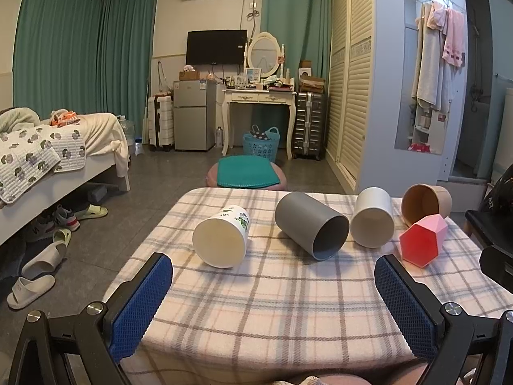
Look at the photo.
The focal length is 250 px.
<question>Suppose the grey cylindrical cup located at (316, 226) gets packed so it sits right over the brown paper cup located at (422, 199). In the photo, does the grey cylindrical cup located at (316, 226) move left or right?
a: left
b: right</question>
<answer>b: right</answer>
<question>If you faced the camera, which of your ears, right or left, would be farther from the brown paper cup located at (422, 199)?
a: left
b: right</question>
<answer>b: right</answer>
